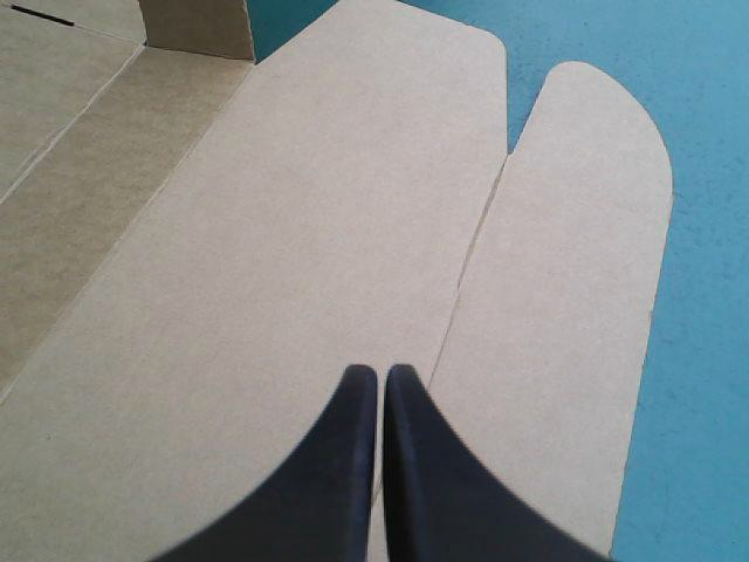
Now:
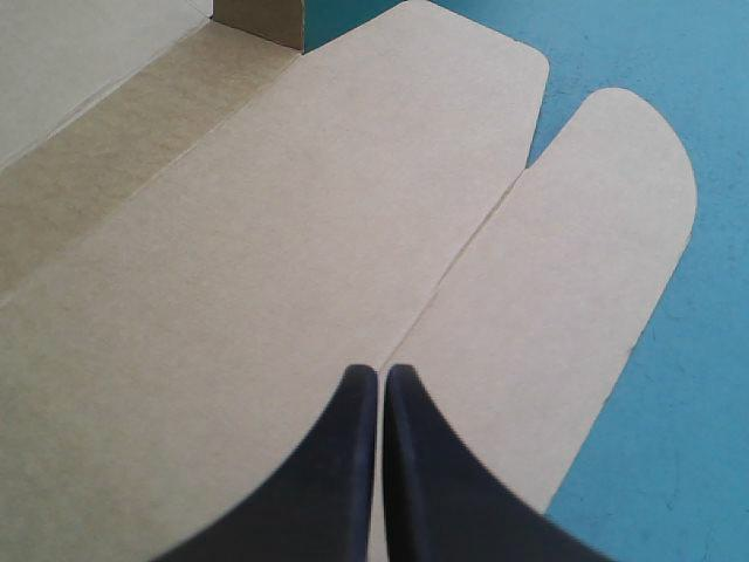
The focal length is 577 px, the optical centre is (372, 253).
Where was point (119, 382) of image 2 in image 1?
[110, 421]
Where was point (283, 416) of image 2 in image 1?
[277, 455]
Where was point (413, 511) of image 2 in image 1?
on the gripper
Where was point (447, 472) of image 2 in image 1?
on the gripper
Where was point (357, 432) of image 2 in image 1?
on the gripper
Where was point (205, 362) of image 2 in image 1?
[196, 398]
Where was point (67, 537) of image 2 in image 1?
out of view
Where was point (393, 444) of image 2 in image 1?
on the gripper
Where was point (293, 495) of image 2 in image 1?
on the gripper
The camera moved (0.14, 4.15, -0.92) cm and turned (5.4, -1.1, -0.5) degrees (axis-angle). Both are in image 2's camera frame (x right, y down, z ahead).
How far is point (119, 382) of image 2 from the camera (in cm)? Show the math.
Same point in image 1: (110, 421)
Lens distortion: small
With the camera's turn undone = (110, 421) rotated by (-5.4, 1.1, 0.5) degrees = (113, 478)
Shift in y = 478 − 382 = 96 px
Pixels from centre = 478 − 253 = 225 px
Depth = (focal length × move down − pixels from centre × move ahead) ÷ shift = (577 × 4.15 − 225 × (-0.92)) ÷ 96 = (2394.55 − (-207)) ÷ 96 = 2601.55 ÷ 96 = 27.1 cm
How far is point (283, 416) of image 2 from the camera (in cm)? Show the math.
Same point in image 1: (277, 455)
Lens distortion: small
With the camera's turn undone = (277, 455) rotated by (-5.4, 1.1, 0.5) degrees = (283, 517)
Shift in y = 517 − 416 = 101 px
Pixels from centre = 517 − 253 = 264 px
Depth = (focal length × move down − pixels from centre × move ahead) ÷ shift = (577 × 4.15 − 264 × (-0.92)) ÷ 101 = (2394.55 − (-242.88)) ÷ 101 = 2637.43 ÷ 101 = 26.1 cm
